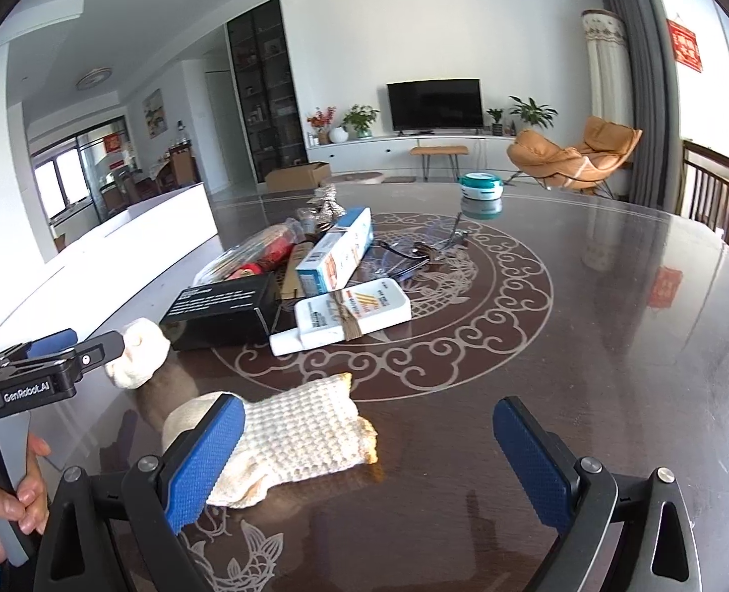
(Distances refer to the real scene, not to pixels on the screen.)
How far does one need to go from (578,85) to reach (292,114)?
112.03 inches

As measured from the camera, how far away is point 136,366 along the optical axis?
190mm

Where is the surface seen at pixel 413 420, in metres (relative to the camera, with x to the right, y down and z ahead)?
(0.028, 0.071, 0.165)

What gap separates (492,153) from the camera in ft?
7.708

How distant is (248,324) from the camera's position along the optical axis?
0.756ft

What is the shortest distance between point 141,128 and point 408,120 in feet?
14.517

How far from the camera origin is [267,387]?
20.2 centimetres

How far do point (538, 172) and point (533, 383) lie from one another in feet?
5.848

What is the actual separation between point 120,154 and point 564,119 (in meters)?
6.207

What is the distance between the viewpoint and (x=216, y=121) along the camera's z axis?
377.1 cm

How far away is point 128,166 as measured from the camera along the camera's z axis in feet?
12.631

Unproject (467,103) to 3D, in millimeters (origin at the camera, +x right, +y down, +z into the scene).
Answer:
(915, -1749, 2304)

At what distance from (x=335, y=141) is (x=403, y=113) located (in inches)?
29.60

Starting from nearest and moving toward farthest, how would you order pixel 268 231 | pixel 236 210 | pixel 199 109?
pixel 268 231 → pixel 236 210 → pixel 199 109

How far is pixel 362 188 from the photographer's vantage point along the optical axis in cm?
62.0

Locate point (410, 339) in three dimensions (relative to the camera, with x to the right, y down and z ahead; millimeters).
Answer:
(33, 31, 224)

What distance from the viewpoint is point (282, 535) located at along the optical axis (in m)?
0.114

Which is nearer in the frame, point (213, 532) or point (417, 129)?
point (213, 532)

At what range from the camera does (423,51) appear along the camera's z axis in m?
2.166

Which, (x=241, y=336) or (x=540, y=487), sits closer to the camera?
(x=540, y=487)

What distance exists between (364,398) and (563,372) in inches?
5.25

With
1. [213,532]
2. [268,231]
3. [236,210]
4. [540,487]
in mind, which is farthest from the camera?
[236,210]

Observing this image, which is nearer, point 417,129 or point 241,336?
point 241,336
